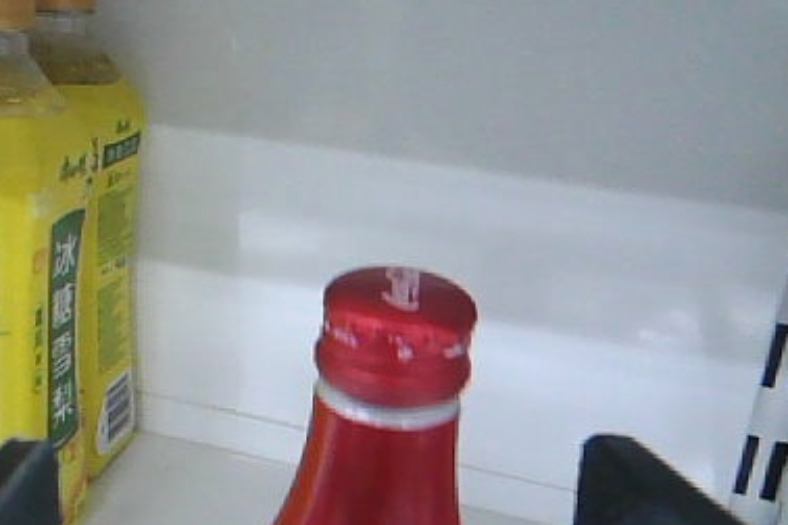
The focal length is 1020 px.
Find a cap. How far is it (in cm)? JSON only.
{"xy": [395, 338], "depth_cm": 17.5}
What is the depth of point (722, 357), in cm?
40.9
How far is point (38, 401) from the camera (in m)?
0.370
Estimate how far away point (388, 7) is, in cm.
40.1
